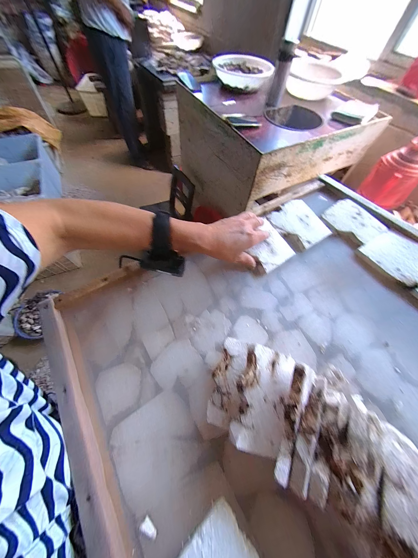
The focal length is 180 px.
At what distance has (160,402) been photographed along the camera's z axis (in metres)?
0.278

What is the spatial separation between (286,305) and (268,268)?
8.4 centimetres

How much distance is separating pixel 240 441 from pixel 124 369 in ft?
0.656

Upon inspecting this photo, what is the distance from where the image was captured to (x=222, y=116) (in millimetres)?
780

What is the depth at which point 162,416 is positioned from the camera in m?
0.269

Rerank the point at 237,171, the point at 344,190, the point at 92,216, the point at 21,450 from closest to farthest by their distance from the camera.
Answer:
1. the point at 21,450
2. the point at 92,216
3. the point at 344,190
4. the point at 237,171

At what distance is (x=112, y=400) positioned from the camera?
274mm

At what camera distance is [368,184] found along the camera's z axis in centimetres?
78.0

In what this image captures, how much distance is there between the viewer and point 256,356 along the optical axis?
0.238 metres

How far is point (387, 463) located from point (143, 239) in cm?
36.3

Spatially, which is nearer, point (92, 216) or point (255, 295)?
point (92, 216)

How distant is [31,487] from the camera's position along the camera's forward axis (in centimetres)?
14.8

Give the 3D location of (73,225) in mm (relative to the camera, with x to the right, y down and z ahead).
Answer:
(-158, -63, 214)

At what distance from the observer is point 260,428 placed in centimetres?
21.4

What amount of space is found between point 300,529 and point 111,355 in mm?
330

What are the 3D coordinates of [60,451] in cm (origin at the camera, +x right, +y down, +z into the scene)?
(-15.8, 18.3, 19.5)

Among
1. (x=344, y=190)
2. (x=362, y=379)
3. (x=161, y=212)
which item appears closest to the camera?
(x=161, y=212)

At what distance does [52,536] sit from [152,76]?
8.032ft

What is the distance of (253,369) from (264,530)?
0.184 metres

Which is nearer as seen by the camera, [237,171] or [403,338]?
[403,338]

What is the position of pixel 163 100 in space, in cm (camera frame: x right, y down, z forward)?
(-36.3, -143.3, 147.7)

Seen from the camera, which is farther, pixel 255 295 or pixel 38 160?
pixel 38 160

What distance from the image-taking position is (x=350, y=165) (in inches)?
40.14
